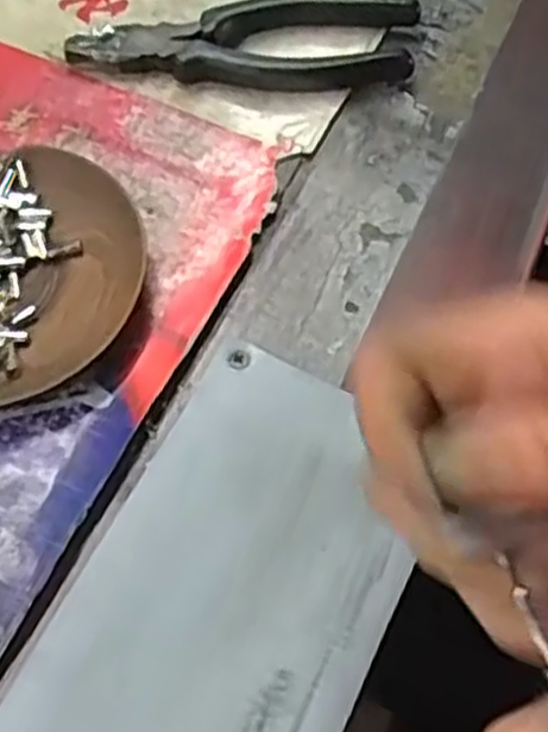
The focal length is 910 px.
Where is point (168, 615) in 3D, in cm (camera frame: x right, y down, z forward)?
(-3.4, 7.7, 30.1)

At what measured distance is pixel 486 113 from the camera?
0.408 metres

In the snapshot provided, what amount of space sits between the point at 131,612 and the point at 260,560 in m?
0.044

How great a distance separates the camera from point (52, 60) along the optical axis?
413mm

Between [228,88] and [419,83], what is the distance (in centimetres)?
8.9

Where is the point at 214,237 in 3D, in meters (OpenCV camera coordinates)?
(-0.025, -0.054, 0.372)

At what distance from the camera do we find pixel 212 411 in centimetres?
33.3

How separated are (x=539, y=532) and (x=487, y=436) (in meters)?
0.025

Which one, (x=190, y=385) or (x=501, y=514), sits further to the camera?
(x=190, y=385)

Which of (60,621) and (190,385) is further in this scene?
(190,385)

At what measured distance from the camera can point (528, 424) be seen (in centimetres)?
21.9

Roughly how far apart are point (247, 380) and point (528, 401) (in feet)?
0.448

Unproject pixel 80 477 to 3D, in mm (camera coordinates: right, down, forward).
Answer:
(-68, 38, 324)

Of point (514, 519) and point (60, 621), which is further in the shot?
point (60, 621)

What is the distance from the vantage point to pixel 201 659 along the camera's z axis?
29.5cm

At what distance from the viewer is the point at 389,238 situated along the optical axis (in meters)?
0.377

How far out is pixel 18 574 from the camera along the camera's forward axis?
0.310m

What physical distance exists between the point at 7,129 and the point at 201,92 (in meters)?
0.089

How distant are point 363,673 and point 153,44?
0.277 metres

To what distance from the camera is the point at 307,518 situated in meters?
0.312

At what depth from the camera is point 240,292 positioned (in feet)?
1.191

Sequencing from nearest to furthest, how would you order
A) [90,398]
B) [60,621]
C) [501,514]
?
[501,514]
[60,621]
[90,398]

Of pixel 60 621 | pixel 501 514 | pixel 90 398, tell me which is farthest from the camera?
pixel 90 398
